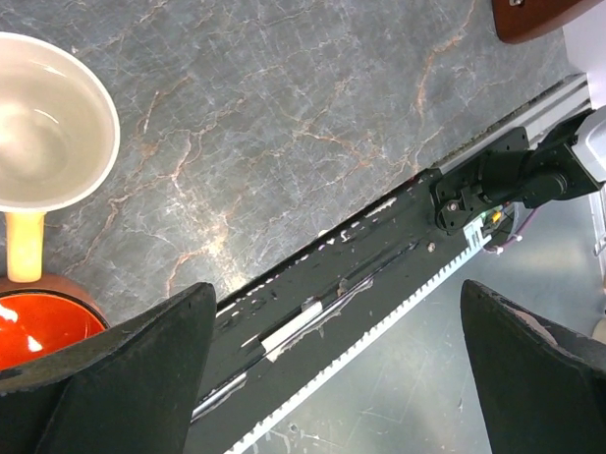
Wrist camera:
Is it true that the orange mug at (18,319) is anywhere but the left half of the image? no
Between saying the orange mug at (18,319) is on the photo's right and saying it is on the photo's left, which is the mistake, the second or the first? the first
